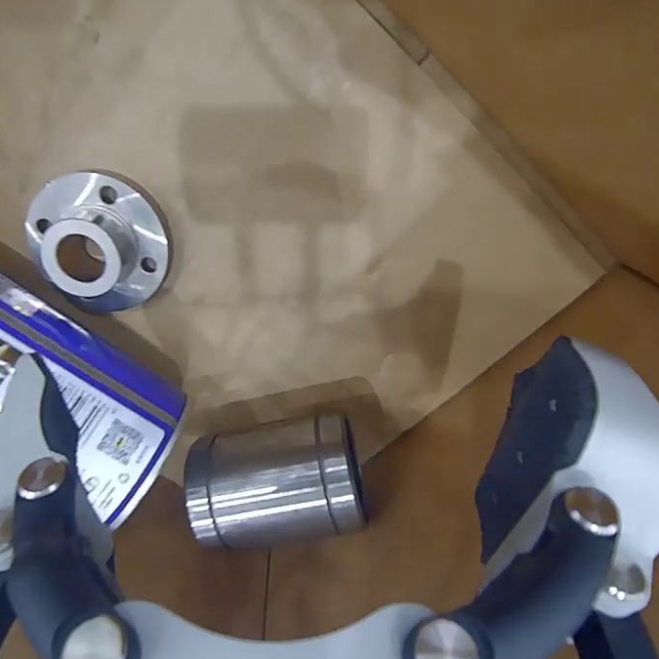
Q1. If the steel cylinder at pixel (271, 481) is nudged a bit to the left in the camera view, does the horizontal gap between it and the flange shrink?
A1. Yes

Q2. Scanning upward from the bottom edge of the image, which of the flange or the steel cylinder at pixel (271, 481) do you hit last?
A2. The flange

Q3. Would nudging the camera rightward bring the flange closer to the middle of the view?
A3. No

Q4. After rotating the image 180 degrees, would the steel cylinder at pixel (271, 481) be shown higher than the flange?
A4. Yes

